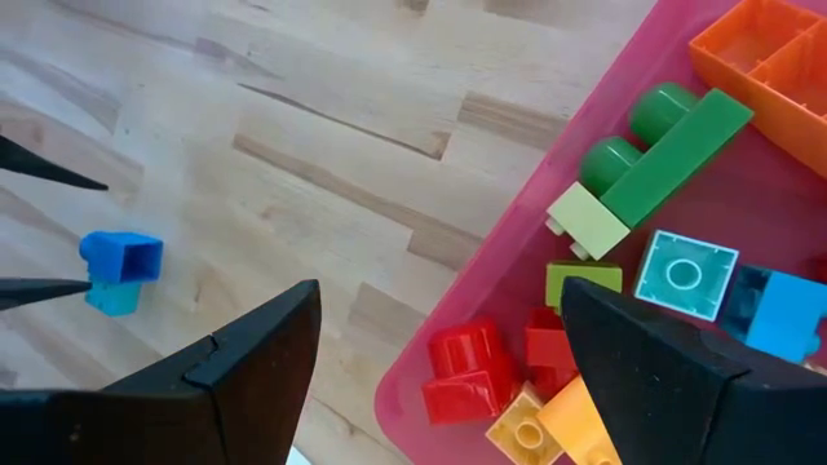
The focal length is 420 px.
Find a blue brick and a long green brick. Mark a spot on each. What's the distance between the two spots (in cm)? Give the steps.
Blue brick: at (122, 253), depth ≈ 30.6 cm
Long green brick: at (719, 116), depth ≈ 16.9 cm
Offset across the image ≈ 34.3 cm
Depth offset = 30.6 - 16.9 = 13.7 cm
Straight-line distance = √(offset across the image² + depth offset²) = √(34.3² + 13.7²) = 36.9 cm
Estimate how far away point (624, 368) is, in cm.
8.1
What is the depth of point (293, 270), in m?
0.287
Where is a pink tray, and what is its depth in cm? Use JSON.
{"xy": [751, 206], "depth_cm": 19.2}
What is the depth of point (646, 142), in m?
0.195
